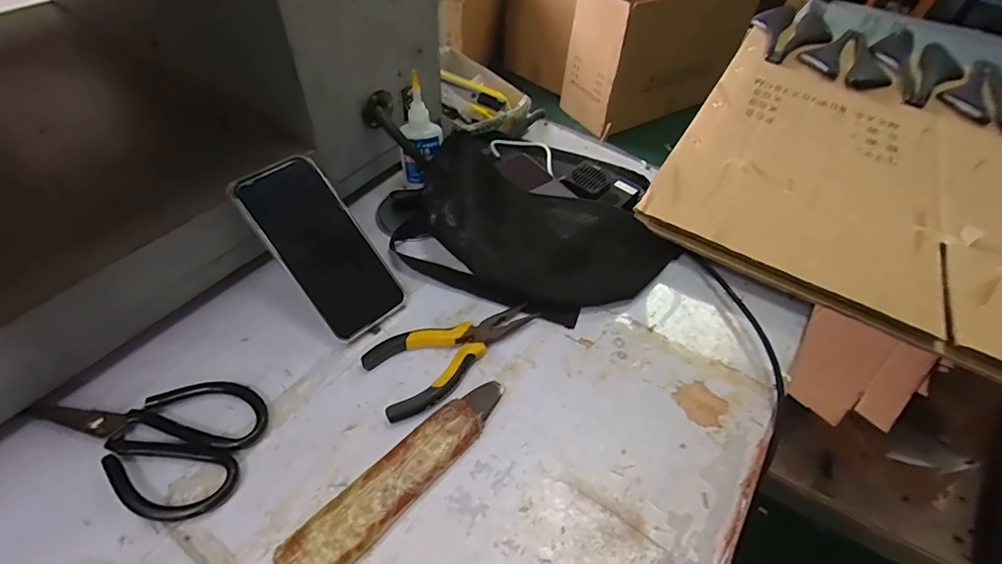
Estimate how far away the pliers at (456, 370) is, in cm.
41.7
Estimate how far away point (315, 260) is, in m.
0.421
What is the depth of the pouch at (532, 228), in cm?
46.6
